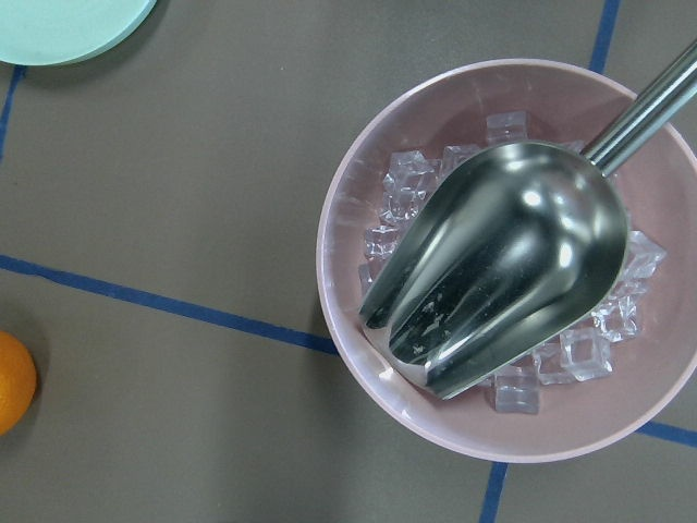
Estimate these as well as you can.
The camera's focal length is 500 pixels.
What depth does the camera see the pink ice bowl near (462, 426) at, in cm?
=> 27.0
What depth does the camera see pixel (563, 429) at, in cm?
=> 26.8
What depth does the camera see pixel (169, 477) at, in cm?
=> 34.9
